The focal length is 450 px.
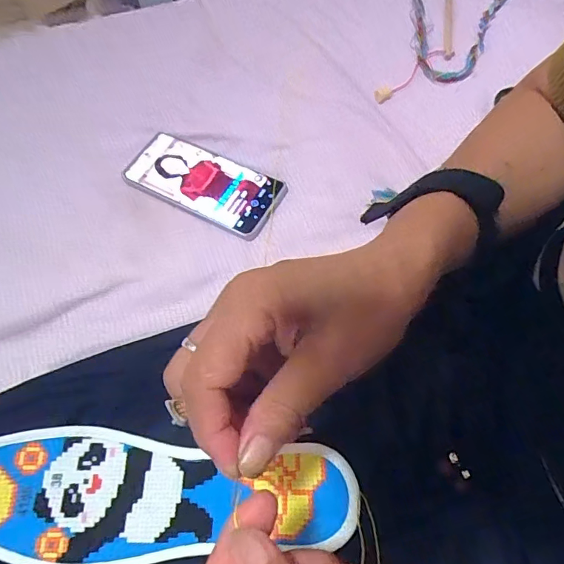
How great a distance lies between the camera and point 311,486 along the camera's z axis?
25.4 centimetres

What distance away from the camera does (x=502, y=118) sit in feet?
0.979

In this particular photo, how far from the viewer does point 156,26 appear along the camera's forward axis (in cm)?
64.9

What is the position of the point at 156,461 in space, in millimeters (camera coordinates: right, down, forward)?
(-75, 107, 268)

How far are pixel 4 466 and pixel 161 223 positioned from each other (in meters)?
0.260

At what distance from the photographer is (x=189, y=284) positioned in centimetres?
41.4

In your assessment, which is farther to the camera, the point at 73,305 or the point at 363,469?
the point at 73,305

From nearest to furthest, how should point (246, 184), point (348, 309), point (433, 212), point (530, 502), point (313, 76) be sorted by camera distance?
point (348, 309), point (433, 212), point (530, 502), point (246, 184), point (313, 76)

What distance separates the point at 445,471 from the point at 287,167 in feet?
1.070

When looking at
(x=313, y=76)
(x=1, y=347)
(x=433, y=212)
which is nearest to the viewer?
(x=433, y=212)

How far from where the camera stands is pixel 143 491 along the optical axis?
0.262 m

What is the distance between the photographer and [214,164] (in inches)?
18.75

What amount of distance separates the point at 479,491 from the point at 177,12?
71.0 centimetres

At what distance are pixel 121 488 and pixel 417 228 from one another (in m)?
0.222

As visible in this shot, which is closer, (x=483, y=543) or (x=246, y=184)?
(x=483, y=543)

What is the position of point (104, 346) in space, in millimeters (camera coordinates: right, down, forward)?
(-153, 55, 388)

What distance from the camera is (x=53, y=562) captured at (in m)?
0.246

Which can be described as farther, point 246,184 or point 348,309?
point 246,184

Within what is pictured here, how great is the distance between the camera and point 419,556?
0.255 meters

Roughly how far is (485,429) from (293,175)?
12.06 inches

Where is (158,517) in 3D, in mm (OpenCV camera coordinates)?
(-71, 135, 257)

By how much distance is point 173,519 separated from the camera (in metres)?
0.257

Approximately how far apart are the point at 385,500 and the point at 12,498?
8.55 inches
